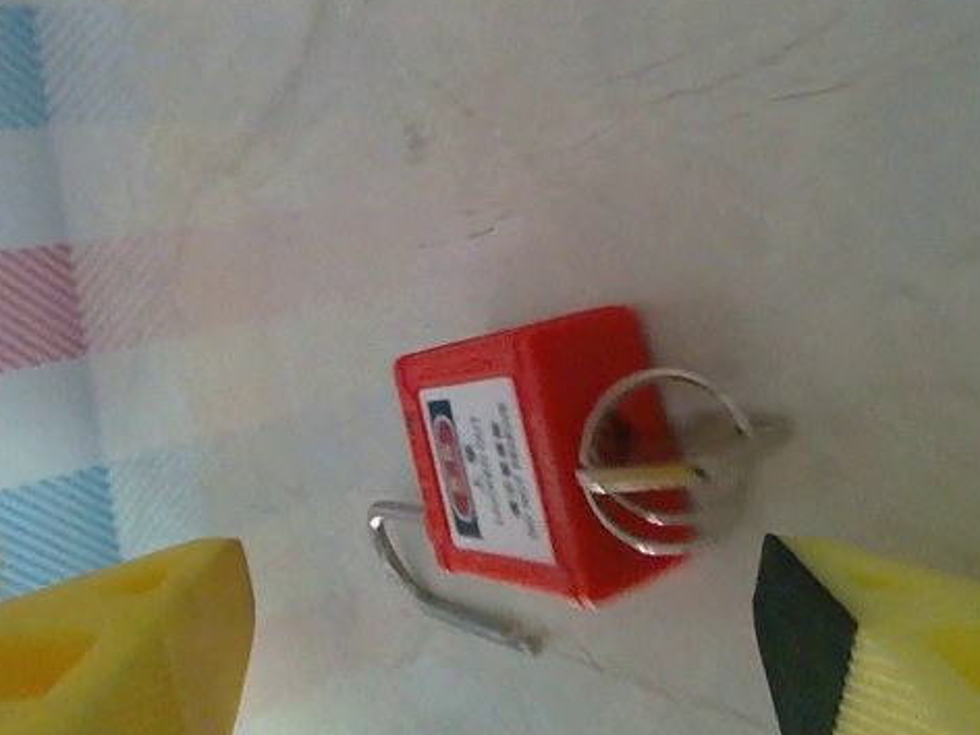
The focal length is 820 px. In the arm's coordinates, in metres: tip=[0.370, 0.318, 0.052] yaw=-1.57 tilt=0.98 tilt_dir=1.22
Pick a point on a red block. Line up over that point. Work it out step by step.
Red block: at (497, 405)
Where the gripper would land: (675, 512)
Offset right in the image ≈ -0.024 m
Offset up in the image ≈ 0.010 m
Image right, in the arm's axes = (cos(yaw), sin(yaw)) = (cos(-1.57), sin(-1.57)) = (0.001, -1.000)
Image up, in the arm's axes = (-sin(yaw), cos(yaw)) = (1.000, 0.001)
Move = offset right × image right + offset up × image up = -0.024 × (0.001, -1.000) + 0.010 × (1.000, 0.001) = (0.010, 0.024) m
New position = tip + move = (0.370, 0.318) + (0.010, 0.024) = (0.380, 0.342) m
Distance to move = √(0.010² + 0.024²) = 0.026 m
Lined up before the move (within 0.02 m)? 0.026 ≥ 0.02, so no
